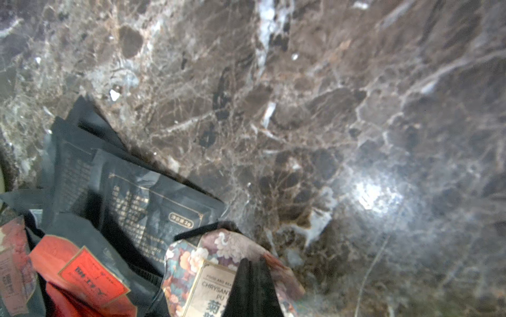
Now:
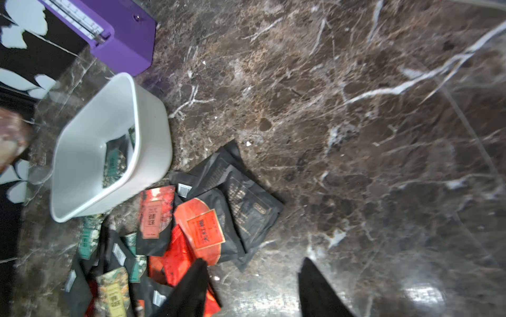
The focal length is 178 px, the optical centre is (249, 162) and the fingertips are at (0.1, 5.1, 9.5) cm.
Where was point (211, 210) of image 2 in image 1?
[82, 249]
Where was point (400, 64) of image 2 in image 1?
out of view
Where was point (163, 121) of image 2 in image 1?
out of view
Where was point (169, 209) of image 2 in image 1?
[27, 259]
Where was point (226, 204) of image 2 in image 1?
[99, 232]
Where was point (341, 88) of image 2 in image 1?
out of view
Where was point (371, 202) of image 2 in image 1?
[368, 140]
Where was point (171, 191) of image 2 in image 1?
[19, 229]
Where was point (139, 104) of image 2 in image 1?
out of view
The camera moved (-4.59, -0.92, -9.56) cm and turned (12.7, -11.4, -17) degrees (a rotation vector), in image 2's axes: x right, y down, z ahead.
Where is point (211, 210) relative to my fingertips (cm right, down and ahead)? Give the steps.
Match in image 1: (82, 249)
Lens distortion: small
Without the rotation = (82, 249) rotated by (-12.7, 11.4, 17) degrees = (105, 236)
Parallax in x = 105 − 211 = -106 px
Pixels from centre = 105 − 249 = -144 px
Depth = (focal length × move right − pixels from centre × move ahead) ÷ parallax = (178 × (-4.59) − (-144) × (-9.56)) ÷ (-106) = (-817.02 − 1376.64) ÷ (-106) = -2193.66 ÷ (-106) = 20.7 cm
Right of the camera ≈ -4.5 cm
Down from the camera ≈ 5.2 cm
Offset = (right, down, depth) − fingertips = (-4.5, 5.2, 20.7) − (0.1, 5.1, 9.5) = (-4.6, 0.1, 11.2) cm
Between the fingers? no
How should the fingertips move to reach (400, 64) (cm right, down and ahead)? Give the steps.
Match in image 1: out of view, so can't triangulate
Depth ≈ 16.4 cm
Right of the camera ≈ 13.9 cm
Down from the camera ≈ -8.5 cm
Offset = (right, down, depth) − fingertips = (13.9, -8.5, 16.4) − (0.1, 5.1, 9.5) = (13.8, -13.6, 6.9) cm
Between the fingers? no
